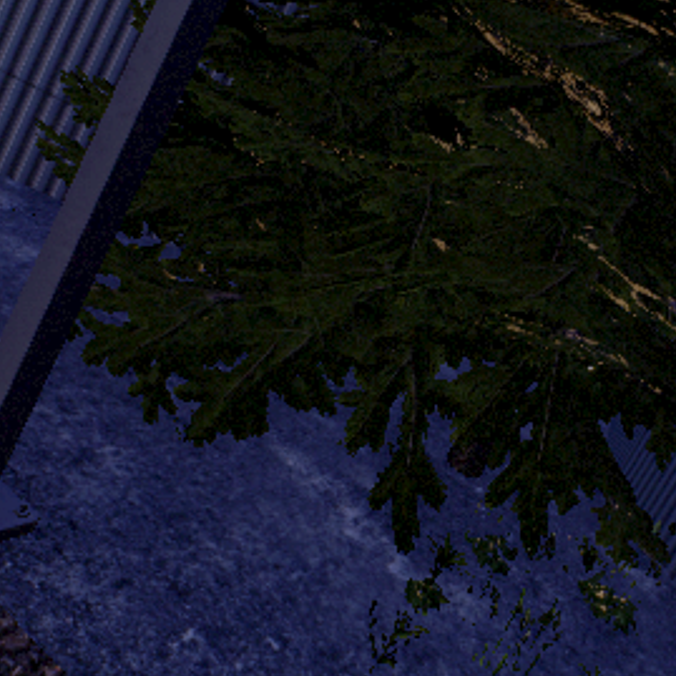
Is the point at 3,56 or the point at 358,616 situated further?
the point at 3,56

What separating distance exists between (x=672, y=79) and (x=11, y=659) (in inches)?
193

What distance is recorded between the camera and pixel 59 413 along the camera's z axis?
5.33m

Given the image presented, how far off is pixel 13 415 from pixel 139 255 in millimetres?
2207

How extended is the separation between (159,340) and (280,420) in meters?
1.69

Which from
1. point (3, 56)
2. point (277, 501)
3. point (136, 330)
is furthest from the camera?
point (3, 56)

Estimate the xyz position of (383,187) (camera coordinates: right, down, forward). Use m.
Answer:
(0.34, -1.05, 5.50)

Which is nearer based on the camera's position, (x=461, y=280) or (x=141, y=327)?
(x=461, y=280)

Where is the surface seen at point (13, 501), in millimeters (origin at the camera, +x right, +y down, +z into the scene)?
(-1518, 772, 4294)

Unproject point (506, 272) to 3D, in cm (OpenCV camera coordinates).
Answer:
(112, -43, 512)

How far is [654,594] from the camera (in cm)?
688

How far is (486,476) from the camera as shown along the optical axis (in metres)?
7.58

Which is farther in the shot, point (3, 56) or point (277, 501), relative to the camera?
point (3, 56)

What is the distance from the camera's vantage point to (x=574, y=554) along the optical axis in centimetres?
688

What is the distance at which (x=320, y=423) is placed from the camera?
274 inches

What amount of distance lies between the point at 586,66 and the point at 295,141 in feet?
6.62

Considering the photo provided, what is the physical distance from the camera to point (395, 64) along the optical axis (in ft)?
24.6

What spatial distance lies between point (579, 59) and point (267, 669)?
389 centimetres

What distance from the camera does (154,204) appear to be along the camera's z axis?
287 inches

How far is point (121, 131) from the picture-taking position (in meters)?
3.50

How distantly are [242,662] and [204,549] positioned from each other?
812mm

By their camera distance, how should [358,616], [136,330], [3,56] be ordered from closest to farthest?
1. [358,616]
2. [136,330]
3. [3,56]

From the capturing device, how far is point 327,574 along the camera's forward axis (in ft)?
16.4
